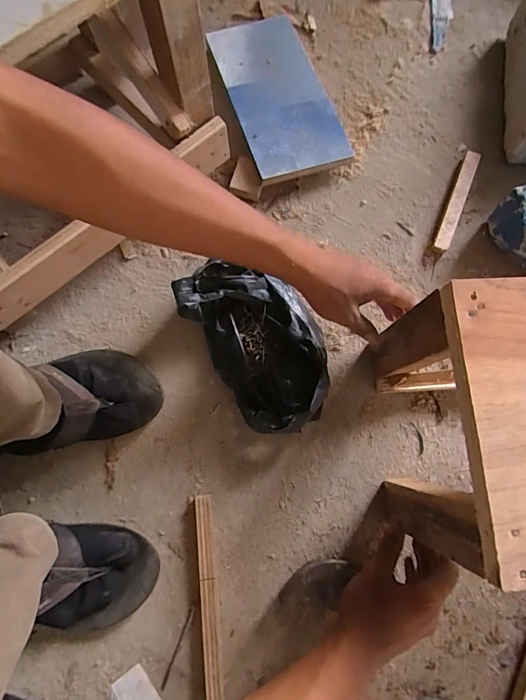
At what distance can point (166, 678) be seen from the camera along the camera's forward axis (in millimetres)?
440

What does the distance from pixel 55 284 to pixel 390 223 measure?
449mm

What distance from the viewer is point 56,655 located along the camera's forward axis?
0.443 metres

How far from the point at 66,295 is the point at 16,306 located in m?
0.083

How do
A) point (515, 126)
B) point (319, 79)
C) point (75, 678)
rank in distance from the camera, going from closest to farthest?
point (75, 678), point (515, 126), point (319, 79)

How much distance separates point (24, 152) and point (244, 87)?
448mm

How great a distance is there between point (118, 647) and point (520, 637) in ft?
1.502

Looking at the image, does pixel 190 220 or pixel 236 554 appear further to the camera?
pixel 236 554

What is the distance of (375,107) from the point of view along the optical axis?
590 mm

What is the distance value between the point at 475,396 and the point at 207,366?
322 mm

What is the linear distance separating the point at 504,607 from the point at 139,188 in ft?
1.899

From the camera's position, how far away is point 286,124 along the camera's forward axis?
0.553m

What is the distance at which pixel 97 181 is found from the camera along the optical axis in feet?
0.834

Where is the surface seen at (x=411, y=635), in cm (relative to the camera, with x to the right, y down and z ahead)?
(12.8, 24.8, 34.0)

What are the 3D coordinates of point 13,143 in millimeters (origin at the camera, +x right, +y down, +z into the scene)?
(-142, -118, 223)

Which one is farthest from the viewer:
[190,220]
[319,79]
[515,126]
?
[319,79]

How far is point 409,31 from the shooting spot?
0.621 m

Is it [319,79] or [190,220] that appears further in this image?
[319,79]

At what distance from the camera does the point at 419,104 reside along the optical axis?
594 mm

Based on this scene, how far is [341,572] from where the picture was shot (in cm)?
43.5

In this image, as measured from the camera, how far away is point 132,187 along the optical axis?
0.867ft

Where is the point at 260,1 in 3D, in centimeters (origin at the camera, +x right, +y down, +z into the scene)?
(-0.4, -55.8, 62.8)
